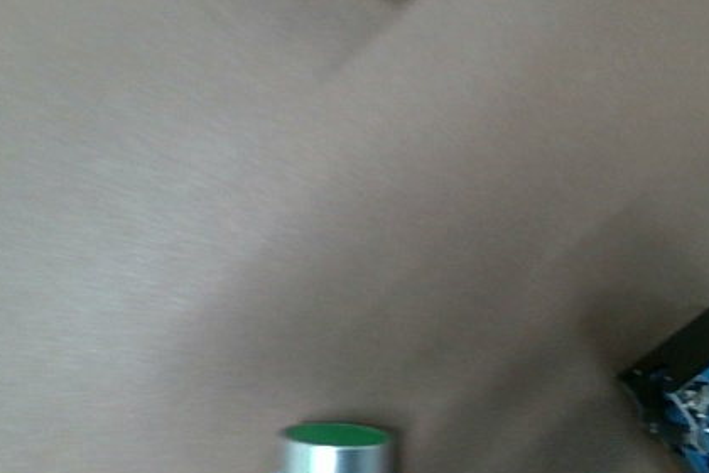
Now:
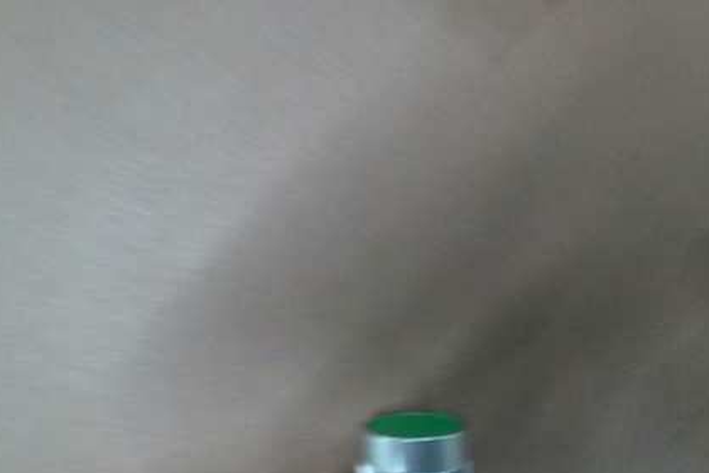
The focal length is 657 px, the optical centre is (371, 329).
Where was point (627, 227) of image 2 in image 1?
[484, 242]
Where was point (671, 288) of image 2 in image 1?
[534, 307]
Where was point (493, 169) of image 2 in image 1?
[338, 181]
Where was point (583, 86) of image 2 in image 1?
[432, 96]
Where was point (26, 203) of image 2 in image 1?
out of view
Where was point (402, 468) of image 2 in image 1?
moved
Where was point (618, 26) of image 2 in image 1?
[468, 34]
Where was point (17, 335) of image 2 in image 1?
out of view
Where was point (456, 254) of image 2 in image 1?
[299, 269]
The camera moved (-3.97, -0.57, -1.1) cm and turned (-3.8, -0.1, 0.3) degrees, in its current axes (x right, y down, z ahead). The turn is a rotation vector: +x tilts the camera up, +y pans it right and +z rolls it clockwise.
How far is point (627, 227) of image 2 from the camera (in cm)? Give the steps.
In image 1: (484, 242)
Lens distortion: small
Corrected for the turn = (484, 242) rotated by (3.8, 0.1, -0.3) degrees = (486, 197)
Shift in x = 486 − 627 = -141 px
Pixels from centre = 486 − 371 = 115 px
Depth = (focal length × move right − pixels from centre × move ahead) / shift = (657 × (-3.97) − 115 × (-1.1)) / (-141) = (-2608.29 − (-126.5)) / (-141) = -2481.79 / (-141) = 17.6 cm
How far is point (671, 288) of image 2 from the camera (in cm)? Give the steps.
In image 1: (534, 307)
Lens distortion: small
Corrected for the turn = (534, 307) rotated by (3.8, 0.1, -0.3) degrees = (536, 262)
Shift in x = 536 − 671 = -135 px
Pixels from centre = 536 − 371 = 165 px
Depth = (focal length × move right − pixels from centre × move ahead) / shift = (657 × (-3.97) − 165 × (-1.1)) / (-135) = (-2608.29 − (-181.5)) / (-135) = -2426.79 / (-135) = 18.0 cm
